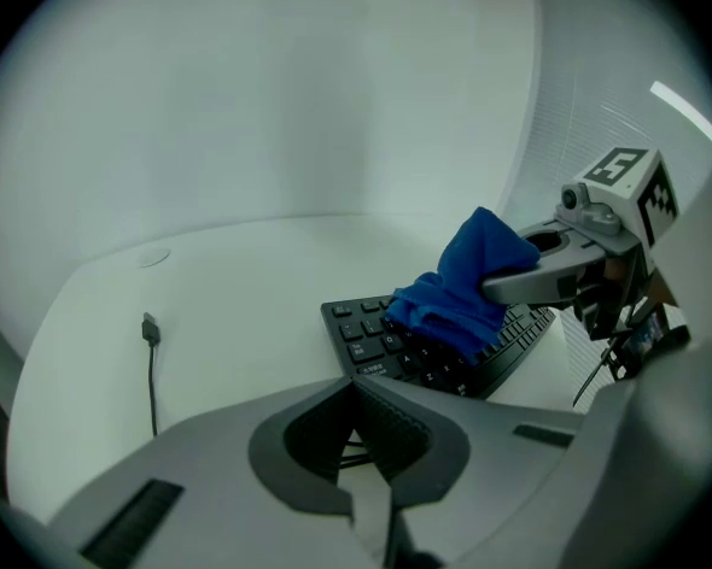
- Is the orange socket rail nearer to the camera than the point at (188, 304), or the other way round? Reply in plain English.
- The camera can't see the orange socket rail from here.
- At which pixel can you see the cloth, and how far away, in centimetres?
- (464, 294), 13 centimetres
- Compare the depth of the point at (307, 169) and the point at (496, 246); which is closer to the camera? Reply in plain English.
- Between the point at (307, 169) and the point at (496, 246), the lens is nearest to the point at (496, 246).
